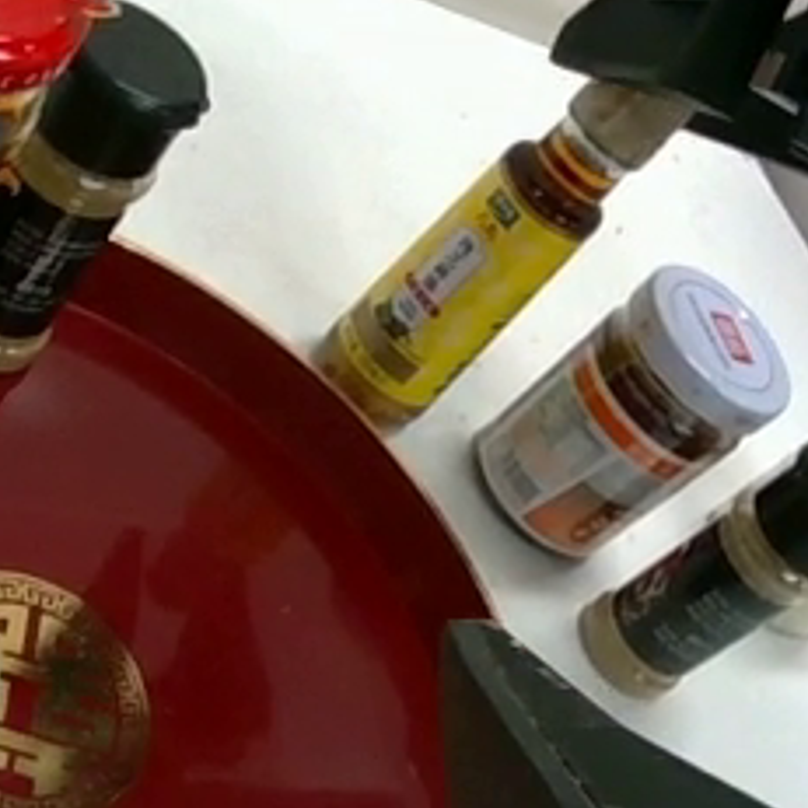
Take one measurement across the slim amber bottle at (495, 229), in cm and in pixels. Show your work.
Physical span ~ 3.8 cm
Edge pixels: (461, 195), (548, 282)
Span in pixels = sqrt((548 - 461)**2 + (282 - 195)**2) = 123 px
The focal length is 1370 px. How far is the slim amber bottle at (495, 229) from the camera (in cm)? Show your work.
Distance = focal length * physical span / span in pixels = 1370 * 3.8 / 123 = 42.3 cm
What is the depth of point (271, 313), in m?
0.480
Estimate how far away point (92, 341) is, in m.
0.420
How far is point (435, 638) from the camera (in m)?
0.419
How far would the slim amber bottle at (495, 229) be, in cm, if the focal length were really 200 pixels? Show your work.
Distance = focal length * physical span / span in pixels = 200 * 3.8 / 123 = 6.2 cm
